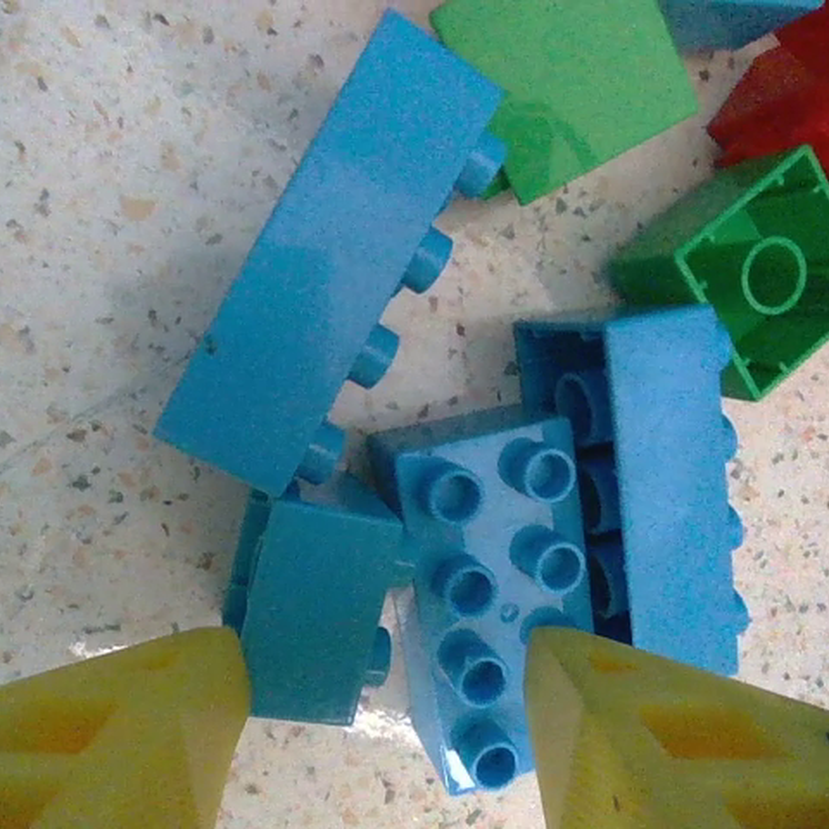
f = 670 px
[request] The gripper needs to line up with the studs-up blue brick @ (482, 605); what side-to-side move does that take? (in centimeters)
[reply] 1.6 centimeters right
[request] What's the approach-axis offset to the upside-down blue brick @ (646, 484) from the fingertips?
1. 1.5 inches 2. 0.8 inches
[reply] 2. 0.8 inches
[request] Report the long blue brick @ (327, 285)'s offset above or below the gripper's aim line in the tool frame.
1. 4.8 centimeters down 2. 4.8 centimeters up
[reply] 2. 4.8 centimeters up
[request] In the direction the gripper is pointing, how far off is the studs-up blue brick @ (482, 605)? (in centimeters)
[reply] 1.4 centimeters
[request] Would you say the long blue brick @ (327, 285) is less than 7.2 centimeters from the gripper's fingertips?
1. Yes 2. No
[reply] 1. Yes
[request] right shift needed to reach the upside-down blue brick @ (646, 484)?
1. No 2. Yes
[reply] 2. Yes
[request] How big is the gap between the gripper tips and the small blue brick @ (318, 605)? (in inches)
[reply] 0.4 inches
